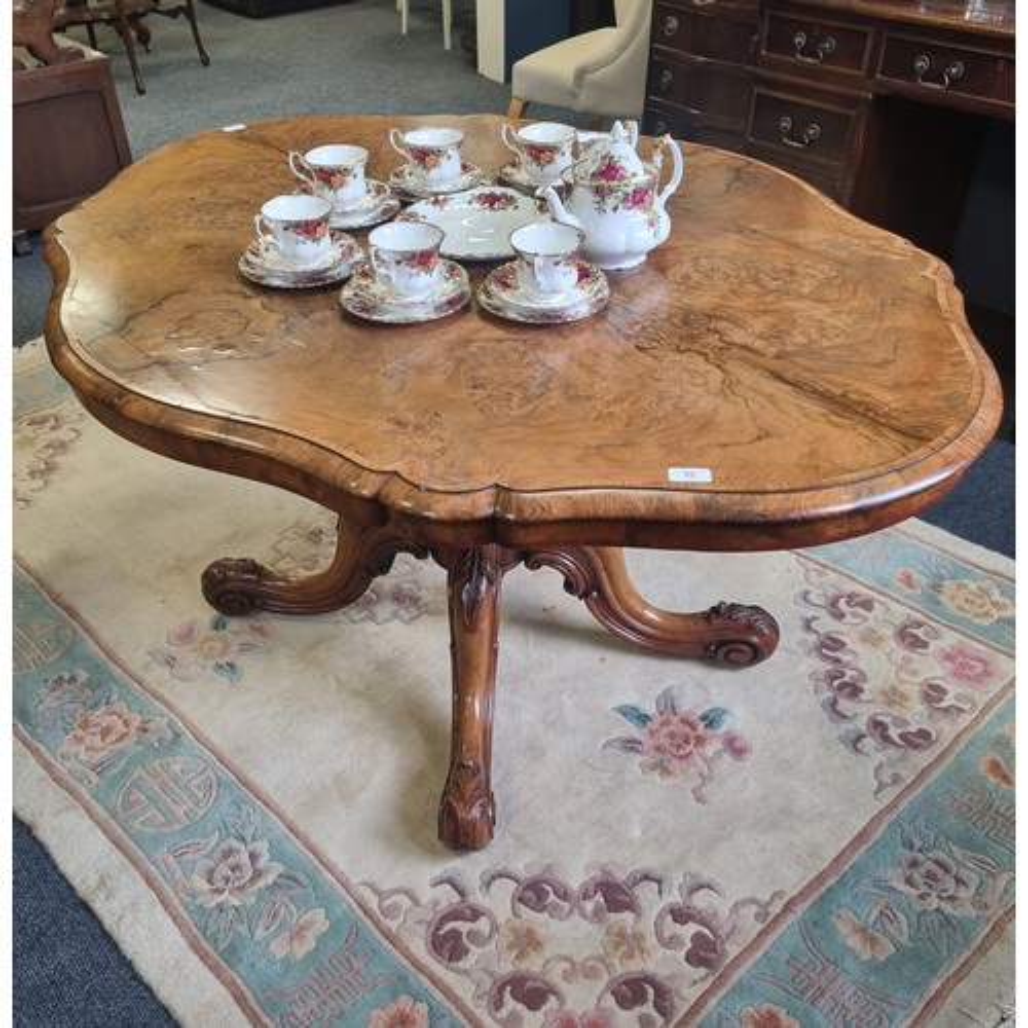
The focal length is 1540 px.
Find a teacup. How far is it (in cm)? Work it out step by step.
Pixel: (408, 258)
Endpoints: (389, 223), (428, 297)
Span in the image = sqrt((428 - 389)^2 + (297 - 223)^2) = 84 px
True span: about 10.4 cm
Depth = focal length * true span / span in the image = 1540 * 10.4 / 84 = 190.7 cm
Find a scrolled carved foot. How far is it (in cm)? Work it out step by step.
Pixel: (467, 809)
Endpoints: (467, 761), (467, 848)
Span in the image = 848 - 761 = 87 px
True span: about 11.7 cm
Depth = focal length * true span / span in the image = 1540 * 11.7 / 87 = 207.1 cm
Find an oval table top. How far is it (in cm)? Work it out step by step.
Pixel: (515, 404)
Endpoints: (54, 313), (1000, 412)
Span in the image = sqrt((1000 - 54)^2 + (412 - 313)^2) = 951 px
True span: about 112.0 cm
Depth = focal length * true span / span in the image = 1540 * 112.0 / 951 = 181.4 cm
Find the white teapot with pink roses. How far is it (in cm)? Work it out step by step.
Pixel: (617, 198)
Endpoints: (595, 264), (636, 130)
Span in the image = sqrt((636 - 595)^2 + (264 - 130)^2) = 140 px
True span: about 18.1 cm
Depth = focal length * true span / span in the image = 1540 * 18.1 / 140 = 199.1 cm
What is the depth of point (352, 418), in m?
1.75
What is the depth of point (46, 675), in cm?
240.7
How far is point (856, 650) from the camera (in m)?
2.44
